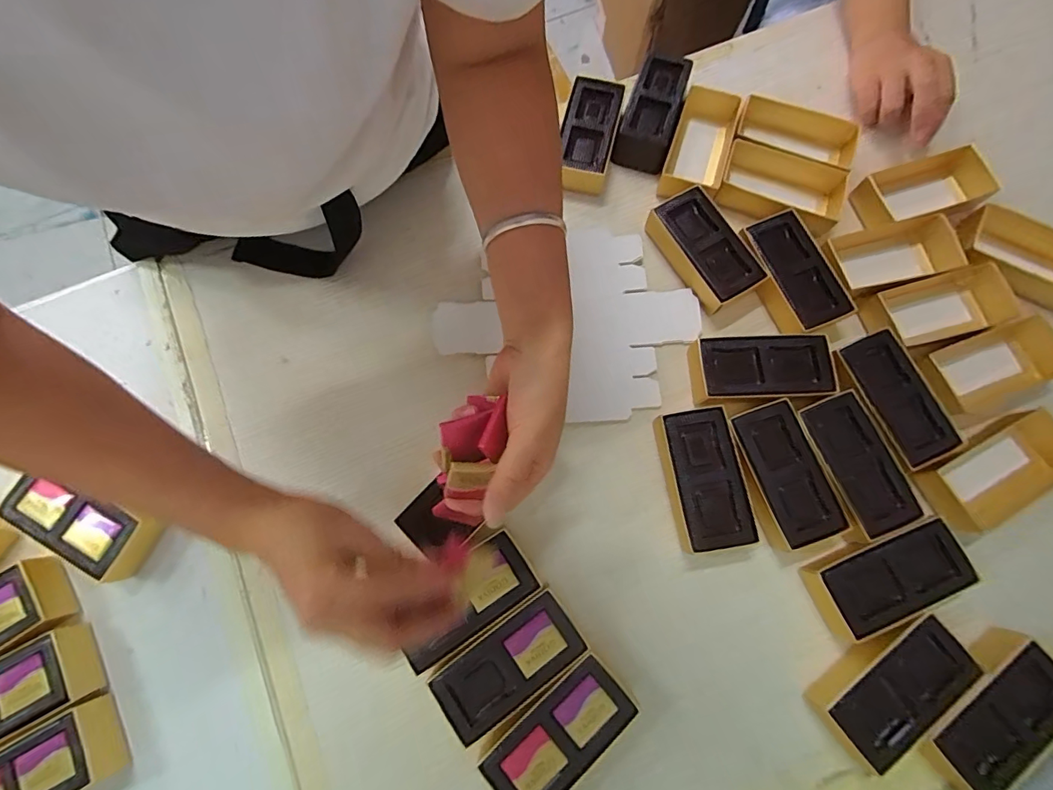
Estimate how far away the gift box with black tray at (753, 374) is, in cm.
40.4
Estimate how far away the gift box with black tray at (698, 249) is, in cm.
43.1
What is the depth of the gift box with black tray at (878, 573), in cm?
36.0
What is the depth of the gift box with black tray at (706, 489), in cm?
38.0
